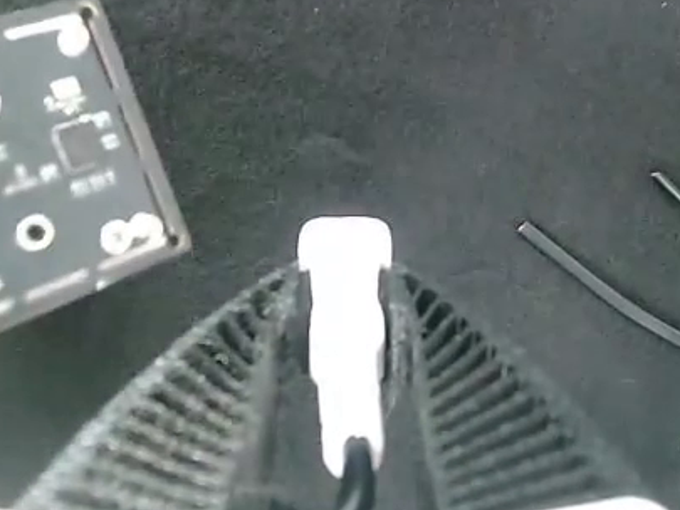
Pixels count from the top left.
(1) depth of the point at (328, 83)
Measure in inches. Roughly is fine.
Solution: 9in
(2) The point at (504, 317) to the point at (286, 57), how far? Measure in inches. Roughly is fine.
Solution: 4in
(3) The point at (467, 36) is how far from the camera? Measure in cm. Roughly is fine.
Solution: 22cm
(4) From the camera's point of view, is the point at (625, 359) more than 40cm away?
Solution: No
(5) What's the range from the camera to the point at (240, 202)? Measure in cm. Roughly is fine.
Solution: 23cm
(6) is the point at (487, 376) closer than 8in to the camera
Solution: Yes
